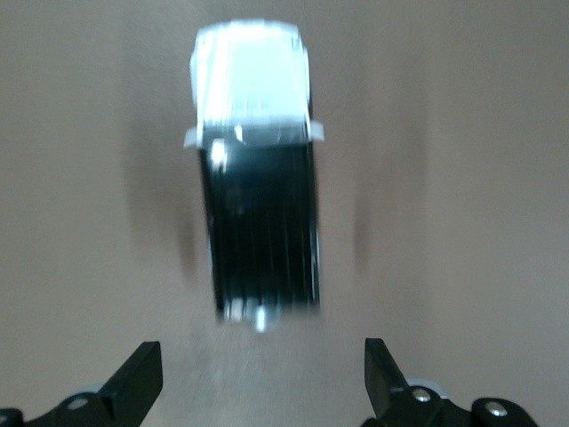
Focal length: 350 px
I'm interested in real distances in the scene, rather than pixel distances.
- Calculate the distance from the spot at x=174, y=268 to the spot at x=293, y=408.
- approximately 10.9 centimetres
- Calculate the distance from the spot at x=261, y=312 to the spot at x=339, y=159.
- approximately 8.6 centimetres
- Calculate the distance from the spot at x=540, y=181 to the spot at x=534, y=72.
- approximately 5.8 centimetres
